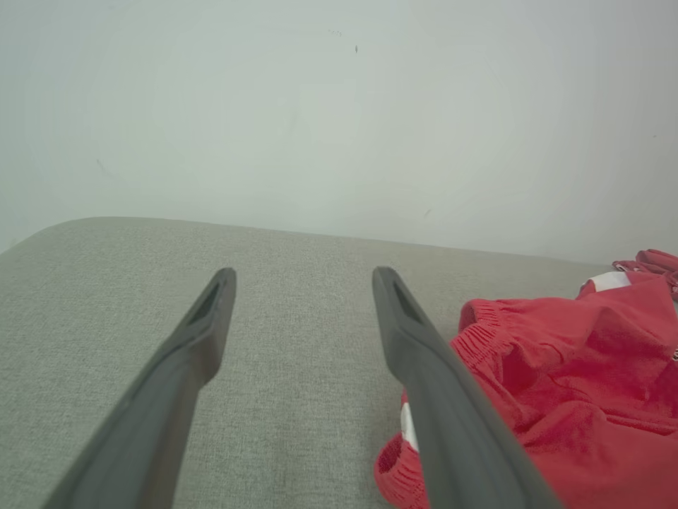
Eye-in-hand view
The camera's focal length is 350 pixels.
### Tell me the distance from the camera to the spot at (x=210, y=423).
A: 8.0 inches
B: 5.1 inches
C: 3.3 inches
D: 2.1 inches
A

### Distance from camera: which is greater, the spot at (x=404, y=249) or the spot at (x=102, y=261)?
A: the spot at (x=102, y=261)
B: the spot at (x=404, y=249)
B

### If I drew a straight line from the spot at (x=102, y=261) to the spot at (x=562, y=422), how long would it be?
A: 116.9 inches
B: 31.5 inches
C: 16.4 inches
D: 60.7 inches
C

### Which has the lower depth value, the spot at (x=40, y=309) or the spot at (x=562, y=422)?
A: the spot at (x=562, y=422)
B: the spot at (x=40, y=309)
A

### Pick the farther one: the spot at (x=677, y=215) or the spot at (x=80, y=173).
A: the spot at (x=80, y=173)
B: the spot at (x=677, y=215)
B

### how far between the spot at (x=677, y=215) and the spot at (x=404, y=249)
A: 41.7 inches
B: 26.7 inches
B

